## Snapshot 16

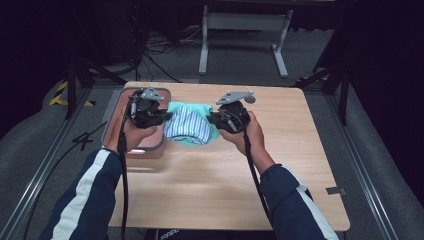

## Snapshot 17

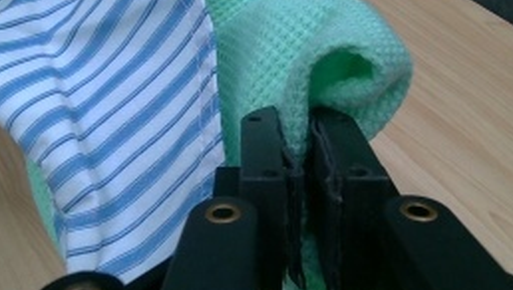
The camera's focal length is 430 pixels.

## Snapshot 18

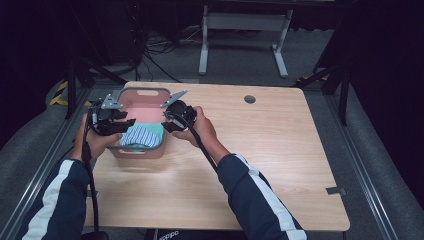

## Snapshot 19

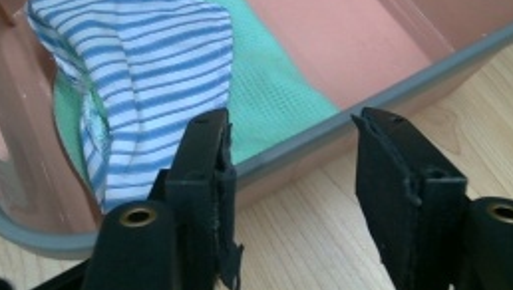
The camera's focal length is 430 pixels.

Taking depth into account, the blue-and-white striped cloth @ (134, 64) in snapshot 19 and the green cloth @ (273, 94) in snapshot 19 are 7.3 centimeters apart.
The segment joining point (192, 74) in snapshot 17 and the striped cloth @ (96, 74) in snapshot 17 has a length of 3.3 centimeters.
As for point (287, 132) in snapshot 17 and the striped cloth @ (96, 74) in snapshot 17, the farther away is the striped cloth @ (96, 74) in snapshot 17.
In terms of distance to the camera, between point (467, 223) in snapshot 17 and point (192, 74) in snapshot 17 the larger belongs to point (467, 223) in snapshot 17.
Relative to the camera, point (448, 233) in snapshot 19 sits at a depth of 7.5 centimeters.
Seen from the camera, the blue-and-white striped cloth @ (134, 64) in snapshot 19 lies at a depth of 21.9 centimeters.
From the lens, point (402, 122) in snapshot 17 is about 33.1 centimeters away.
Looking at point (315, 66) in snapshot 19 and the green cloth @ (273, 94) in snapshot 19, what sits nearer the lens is the green cloth @ (273, 94) in snapshot 19.
